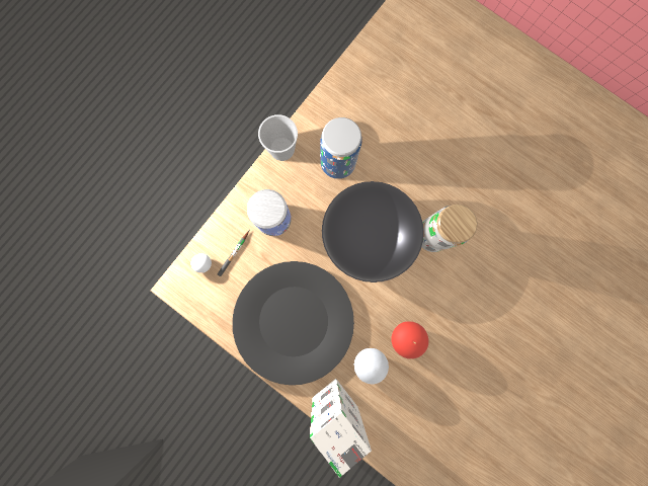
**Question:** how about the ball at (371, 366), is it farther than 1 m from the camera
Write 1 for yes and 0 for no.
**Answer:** 0

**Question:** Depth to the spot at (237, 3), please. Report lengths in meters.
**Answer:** Around 1.653 m

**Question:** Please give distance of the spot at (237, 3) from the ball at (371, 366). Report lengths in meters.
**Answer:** Around 1.678 m

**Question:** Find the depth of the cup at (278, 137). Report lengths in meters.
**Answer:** Around 0.807 m

